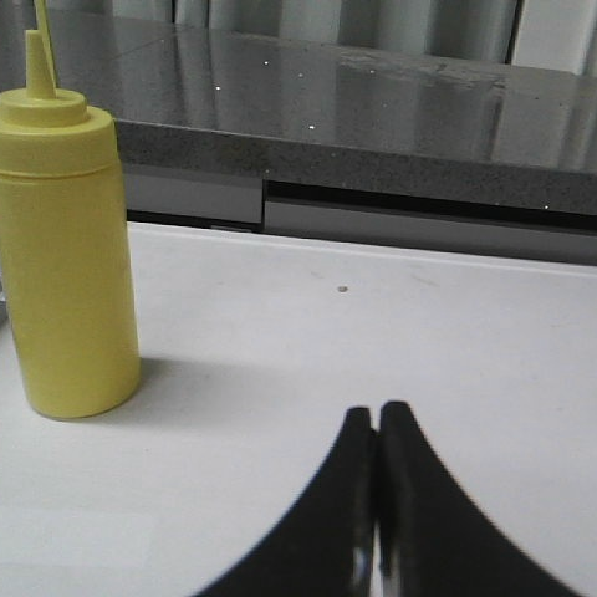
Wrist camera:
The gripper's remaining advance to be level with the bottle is 17.8cm.
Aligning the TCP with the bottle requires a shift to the left.
